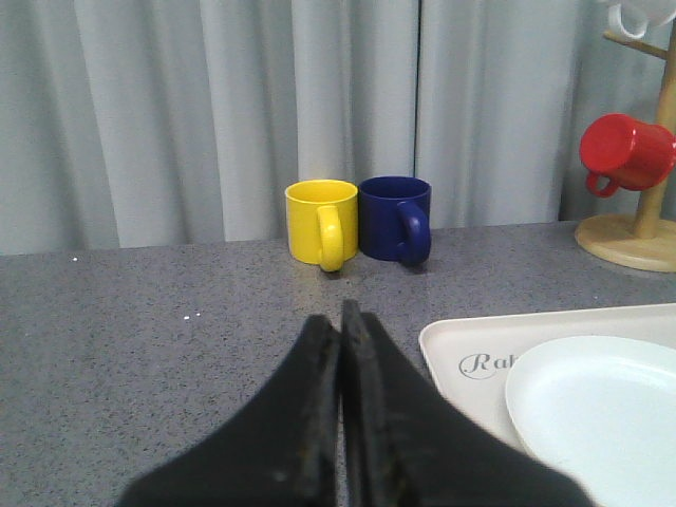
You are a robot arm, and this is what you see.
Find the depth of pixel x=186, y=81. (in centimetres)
approx. 64.4 centimetres
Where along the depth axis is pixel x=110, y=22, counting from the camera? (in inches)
approx. 23.0 inches
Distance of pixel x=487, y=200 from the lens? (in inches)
approx. 28.0 inches
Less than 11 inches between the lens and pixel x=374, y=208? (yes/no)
no
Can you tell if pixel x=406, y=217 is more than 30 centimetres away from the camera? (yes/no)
yes
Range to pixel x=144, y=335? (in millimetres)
approx. 496 millimetres
